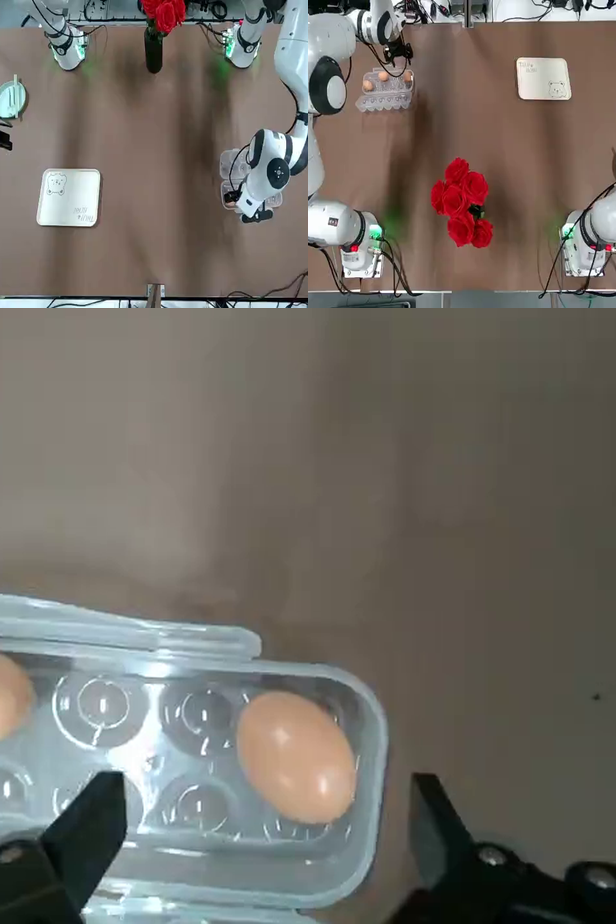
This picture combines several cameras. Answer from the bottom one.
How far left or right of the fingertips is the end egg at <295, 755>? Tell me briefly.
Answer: Looks like 0.7 cm to the right.
